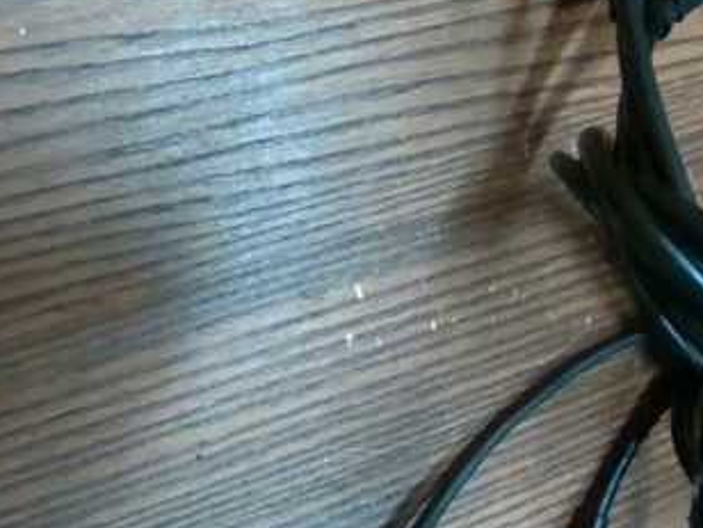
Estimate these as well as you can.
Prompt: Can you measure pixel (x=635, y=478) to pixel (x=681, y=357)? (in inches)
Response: 1.3 in

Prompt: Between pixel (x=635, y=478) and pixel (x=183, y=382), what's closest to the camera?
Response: Pixel (x=183, y=382)

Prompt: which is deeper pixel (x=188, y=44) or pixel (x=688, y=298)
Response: Pixel (x=188, y=44)

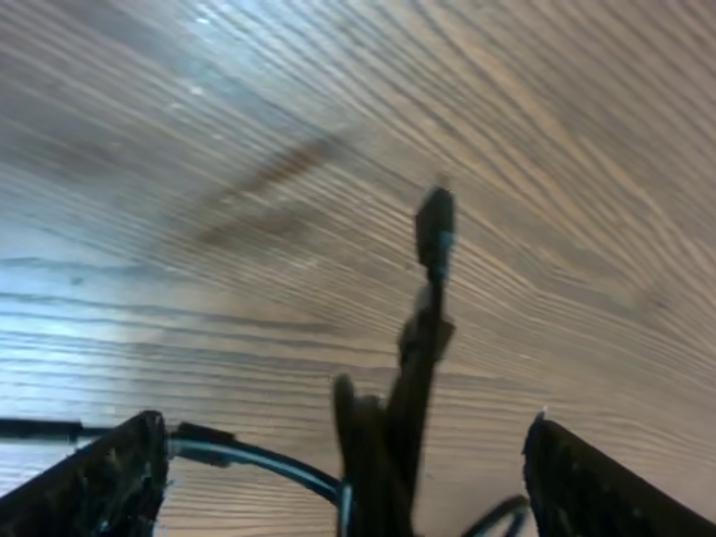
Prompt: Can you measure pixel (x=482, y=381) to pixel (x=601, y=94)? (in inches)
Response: 8.0 in

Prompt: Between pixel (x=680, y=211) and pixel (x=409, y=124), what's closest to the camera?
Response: Pixel (x=409, y=124)

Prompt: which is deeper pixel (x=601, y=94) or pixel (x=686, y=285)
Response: Pixel (x=686, y=285)

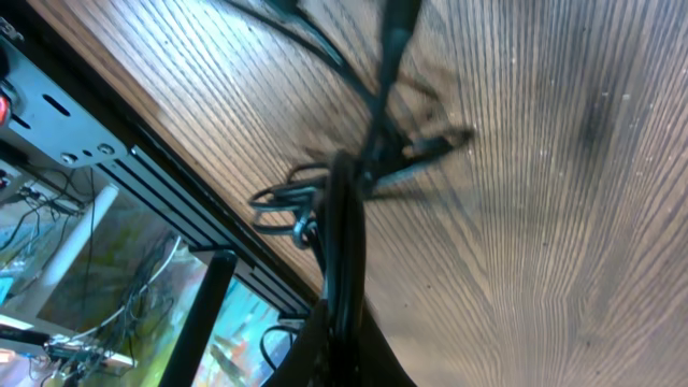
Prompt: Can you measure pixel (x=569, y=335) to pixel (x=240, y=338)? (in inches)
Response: 43.2 in

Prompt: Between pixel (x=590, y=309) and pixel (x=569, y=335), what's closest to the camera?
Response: Pixel (x=590, y=309)

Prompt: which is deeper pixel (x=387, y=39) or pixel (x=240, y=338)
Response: Pixel (x=240, y=338)

